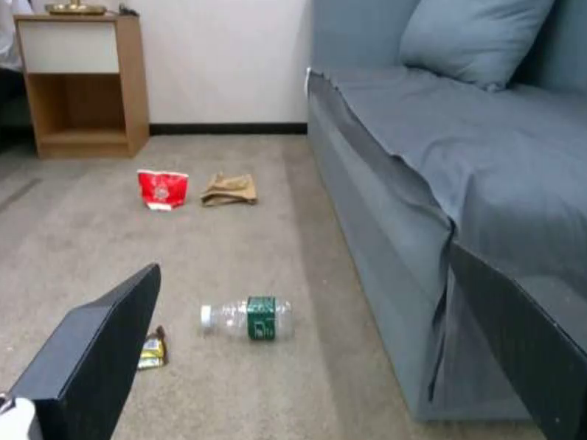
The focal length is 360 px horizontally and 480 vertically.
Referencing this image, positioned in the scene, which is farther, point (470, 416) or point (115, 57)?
point (115, 57)

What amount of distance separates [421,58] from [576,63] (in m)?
0.478

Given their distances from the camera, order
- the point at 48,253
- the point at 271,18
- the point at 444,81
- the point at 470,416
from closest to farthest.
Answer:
1. the point at 470,416
2. the point at 48,253
3. the point at 444,81
4. the point at 271,18

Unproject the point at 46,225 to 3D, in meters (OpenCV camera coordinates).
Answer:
(-0.737, 0.013, 1.040)

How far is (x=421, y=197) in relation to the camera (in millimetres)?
493

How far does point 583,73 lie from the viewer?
1.024m

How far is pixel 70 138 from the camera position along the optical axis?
1517mm

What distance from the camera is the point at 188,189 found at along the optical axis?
1287 mm

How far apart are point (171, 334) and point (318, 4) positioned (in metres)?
1.297

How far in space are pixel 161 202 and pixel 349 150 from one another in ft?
2.141

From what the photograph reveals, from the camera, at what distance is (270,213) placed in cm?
115.5

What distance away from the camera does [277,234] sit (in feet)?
3.445

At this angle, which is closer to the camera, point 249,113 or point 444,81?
point 444,81

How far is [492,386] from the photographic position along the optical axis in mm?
465

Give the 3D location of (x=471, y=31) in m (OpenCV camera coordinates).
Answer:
(0.541, -0.432, 1.127)

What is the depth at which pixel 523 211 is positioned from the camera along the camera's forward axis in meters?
0.414

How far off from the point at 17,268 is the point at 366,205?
2.766 ft

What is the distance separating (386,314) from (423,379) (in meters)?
0.139

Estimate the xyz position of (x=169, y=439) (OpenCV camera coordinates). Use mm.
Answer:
(-185, 246, 529)

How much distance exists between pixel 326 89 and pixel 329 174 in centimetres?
19.6

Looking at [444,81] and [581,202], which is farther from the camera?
[444,81]

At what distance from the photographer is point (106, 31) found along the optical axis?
138.3 centimetres

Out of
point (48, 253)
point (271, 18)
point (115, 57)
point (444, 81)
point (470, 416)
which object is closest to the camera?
point (470, 416)
